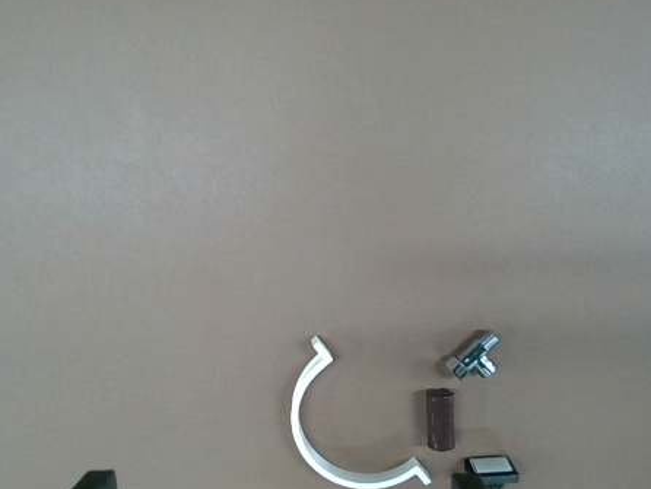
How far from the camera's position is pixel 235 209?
1.925 feet

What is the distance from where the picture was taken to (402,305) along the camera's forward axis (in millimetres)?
597

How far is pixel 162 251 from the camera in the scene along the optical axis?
0.588 metres

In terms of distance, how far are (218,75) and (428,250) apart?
27.7cm

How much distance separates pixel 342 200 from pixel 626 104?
306 millimetres

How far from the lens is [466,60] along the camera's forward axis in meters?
0.583

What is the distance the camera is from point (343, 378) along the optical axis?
1.971 ft

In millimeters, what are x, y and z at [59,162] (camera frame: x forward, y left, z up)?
(579, 271, 83)

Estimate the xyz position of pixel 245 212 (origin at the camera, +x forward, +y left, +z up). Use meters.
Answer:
(0.587, 0.082, 0.032)

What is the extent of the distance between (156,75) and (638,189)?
50.7 cm

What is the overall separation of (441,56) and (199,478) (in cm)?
51.4

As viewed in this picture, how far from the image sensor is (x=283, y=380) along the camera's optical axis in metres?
0.599

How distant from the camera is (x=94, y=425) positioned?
59.8 cm

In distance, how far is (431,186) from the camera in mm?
590

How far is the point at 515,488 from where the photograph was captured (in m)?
0.613

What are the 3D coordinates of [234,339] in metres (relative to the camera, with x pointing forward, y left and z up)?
(0.595, 0.097, -0.101)

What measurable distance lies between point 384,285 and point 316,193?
119 millimetres

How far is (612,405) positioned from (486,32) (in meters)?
0.418
